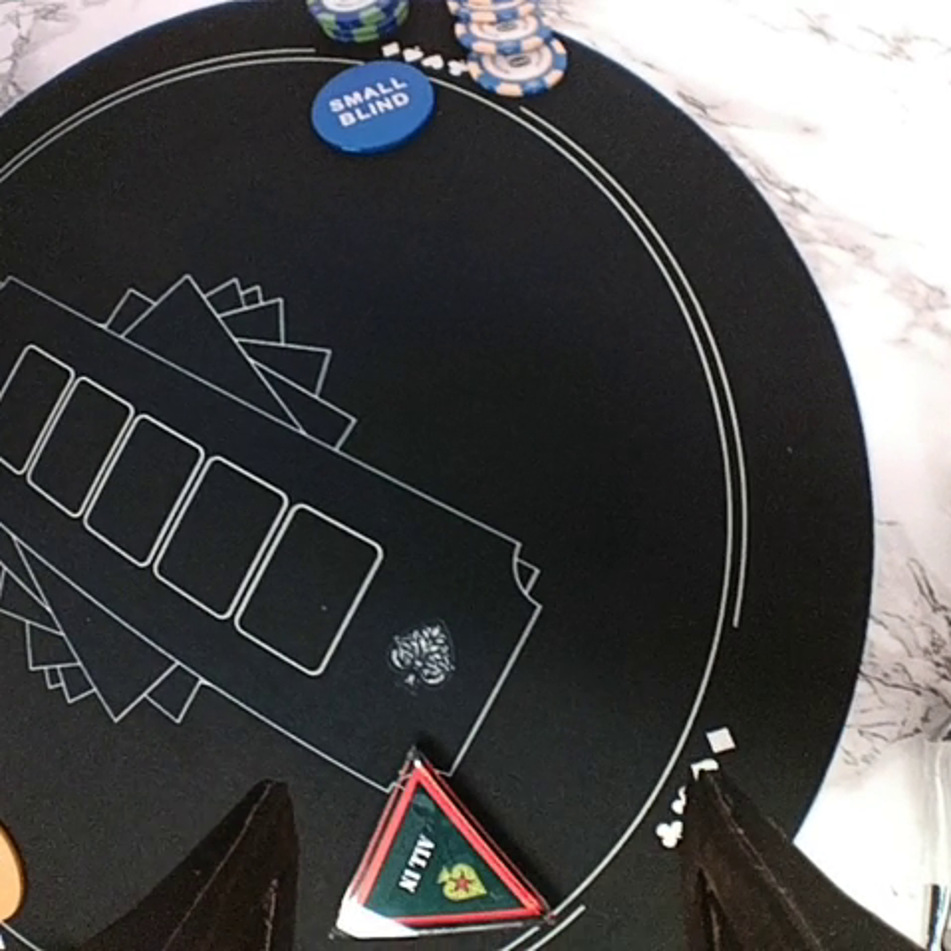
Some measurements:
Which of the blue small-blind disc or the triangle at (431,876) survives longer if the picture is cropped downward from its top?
the triangle

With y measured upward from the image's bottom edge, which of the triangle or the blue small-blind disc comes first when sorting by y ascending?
the triangle

